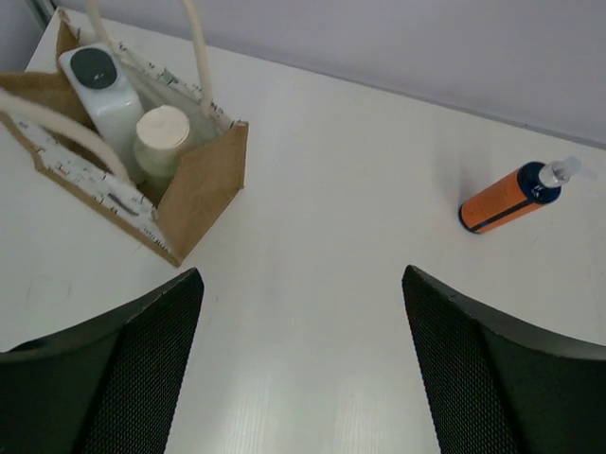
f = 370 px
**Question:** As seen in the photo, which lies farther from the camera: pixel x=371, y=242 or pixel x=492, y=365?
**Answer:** pixel x=371, y=242

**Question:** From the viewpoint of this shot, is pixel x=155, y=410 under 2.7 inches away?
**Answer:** no

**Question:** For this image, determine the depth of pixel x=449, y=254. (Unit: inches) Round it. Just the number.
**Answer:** 22

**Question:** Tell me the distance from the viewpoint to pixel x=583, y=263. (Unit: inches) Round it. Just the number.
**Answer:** 23

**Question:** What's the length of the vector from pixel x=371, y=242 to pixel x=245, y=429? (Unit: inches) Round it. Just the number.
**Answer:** 11

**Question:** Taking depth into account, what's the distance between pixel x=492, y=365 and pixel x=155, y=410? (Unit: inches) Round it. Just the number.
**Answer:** 3

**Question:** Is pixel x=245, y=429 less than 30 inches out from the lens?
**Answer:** yes

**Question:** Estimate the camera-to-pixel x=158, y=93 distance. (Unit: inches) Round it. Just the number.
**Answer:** 15

